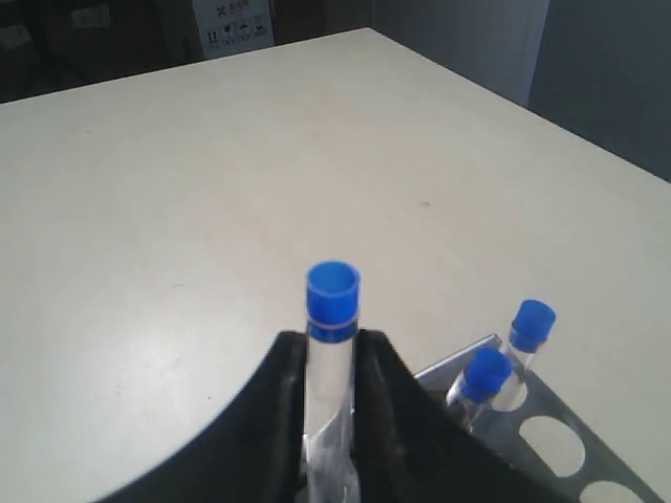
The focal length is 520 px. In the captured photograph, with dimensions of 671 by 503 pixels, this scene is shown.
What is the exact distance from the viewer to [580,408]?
282 millimetres

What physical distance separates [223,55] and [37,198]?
1085mm

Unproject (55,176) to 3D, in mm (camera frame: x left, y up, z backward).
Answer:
(253, 49, -472)

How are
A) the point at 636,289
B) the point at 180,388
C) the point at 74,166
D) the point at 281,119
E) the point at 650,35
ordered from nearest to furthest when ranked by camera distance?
1. the point at 180,388
2. the point at 636,289
3. the point at 74,166
4. the point at 281,119
5. the point at 650,35

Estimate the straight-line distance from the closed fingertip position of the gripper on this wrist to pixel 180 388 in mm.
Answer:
205

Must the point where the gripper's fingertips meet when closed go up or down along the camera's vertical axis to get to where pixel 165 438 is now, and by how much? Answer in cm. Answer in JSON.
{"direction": "down", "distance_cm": 7.7}

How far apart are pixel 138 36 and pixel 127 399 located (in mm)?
1572

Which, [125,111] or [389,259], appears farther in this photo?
[125,111]

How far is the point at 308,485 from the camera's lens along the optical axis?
117 millimetres

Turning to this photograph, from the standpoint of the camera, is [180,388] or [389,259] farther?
[389,259]

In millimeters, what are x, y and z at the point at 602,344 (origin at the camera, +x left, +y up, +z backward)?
(-162, -69, -314)

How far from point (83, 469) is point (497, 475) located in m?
0.259

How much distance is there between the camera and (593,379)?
0.295 meters

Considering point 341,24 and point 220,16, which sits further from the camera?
point 341,24

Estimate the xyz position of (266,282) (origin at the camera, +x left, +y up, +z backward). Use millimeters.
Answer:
(47, -37, -360)

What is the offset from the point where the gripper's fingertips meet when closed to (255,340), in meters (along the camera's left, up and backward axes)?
(0.048, -0.037, -0.201)

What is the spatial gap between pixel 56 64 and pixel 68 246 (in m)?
1.158

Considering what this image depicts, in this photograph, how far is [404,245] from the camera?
15.27 inches

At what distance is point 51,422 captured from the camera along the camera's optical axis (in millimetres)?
281

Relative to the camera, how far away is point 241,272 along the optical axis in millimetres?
369

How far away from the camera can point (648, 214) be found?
413 mm

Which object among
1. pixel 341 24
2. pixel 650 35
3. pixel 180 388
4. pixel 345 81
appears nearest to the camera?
pixel 180 388

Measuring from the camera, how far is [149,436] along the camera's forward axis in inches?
10.77

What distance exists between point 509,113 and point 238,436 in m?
0.540

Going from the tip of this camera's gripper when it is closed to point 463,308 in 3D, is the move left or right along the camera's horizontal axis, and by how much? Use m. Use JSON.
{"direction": "right", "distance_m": 0.085}

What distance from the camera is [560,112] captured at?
0.918 m

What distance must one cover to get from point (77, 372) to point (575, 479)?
26.7cm
